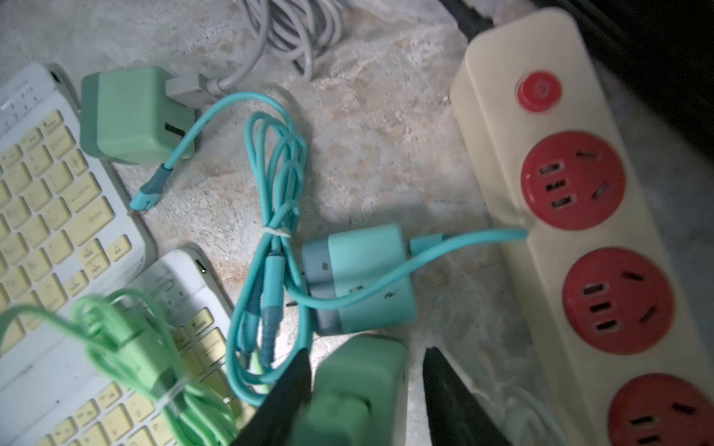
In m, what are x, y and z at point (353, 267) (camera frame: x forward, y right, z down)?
(0.105, -0.004, 0.018)

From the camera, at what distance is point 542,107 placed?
0.10 m

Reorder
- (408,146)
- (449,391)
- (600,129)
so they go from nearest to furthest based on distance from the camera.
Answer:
(449,391) → (600,129) → (408,146)

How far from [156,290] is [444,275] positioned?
6.26 inches

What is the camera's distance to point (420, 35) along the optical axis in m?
0.14

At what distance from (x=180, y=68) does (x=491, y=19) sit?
18.3 centimetres

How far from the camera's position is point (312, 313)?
10.9cm

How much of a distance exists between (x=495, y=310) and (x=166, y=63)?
232 millimetres

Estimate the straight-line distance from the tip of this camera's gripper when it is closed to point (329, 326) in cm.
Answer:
2.1

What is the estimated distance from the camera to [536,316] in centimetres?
11.1

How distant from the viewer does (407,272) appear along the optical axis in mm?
97

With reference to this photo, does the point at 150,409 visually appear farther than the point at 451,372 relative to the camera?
Yes

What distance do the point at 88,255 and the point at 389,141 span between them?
18.5cm

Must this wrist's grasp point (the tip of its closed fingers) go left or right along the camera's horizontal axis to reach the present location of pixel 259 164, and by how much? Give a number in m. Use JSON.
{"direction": "left", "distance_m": 0.049}

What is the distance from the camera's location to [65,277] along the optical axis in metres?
0.15

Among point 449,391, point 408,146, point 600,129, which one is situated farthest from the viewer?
point 408,146

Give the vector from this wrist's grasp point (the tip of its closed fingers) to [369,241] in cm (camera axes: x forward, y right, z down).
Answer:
(1.0, 0.2, -4.3)

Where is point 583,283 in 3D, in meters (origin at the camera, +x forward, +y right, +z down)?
(0.095, 0.083, 0.022)

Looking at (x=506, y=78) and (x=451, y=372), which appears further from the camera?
(x=506, y=78)

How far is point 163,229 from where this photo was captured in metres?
0.15

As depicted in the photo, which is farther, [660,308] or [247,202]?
[247,202]

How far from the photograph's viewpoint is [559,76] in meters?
0.10

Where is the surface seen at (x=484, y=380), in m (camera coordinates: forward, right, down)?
(0.124, 0.060, 0.074)

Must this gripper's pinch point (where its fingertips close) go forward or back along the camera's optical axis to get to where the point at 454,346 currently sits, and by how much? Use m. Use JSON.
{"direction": "forward", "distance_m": 0.031}

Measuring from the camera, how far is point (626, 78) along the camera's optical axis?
4.61 inches

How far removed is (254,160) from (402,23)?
0.356ft

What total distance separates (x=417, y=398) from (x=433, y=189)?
0.10m
